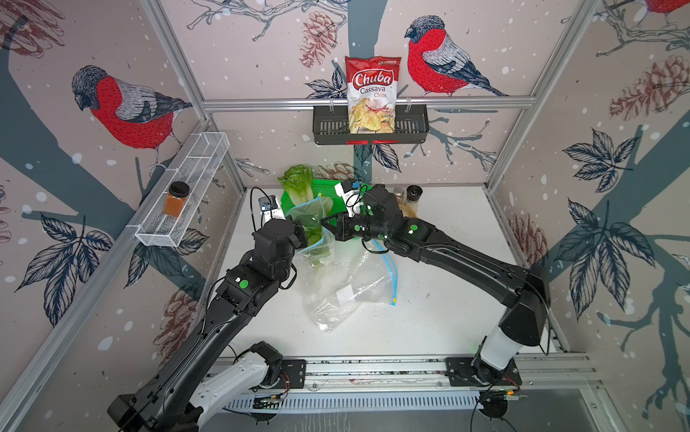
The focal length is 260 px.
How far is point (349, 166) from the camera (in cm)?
122.6
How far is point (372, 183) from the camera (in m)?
1.277
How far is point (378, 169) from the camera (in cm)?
123.1
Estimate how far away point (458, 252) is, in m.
0.499
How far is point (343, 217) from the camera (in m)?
0.608
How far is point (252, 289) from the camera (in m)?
0.453
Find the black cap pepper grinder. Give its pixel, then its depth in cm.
(414, 192), 105.4 cm
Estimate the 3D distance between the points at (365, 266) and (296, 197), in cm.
40.1
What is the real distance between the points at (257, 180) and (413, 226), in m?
0.925
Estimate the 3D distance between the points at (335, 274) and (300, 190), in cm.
35.4
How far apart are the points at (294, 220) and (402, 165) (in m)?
0.752
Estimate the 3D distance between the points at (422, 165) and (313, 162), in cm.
50.5
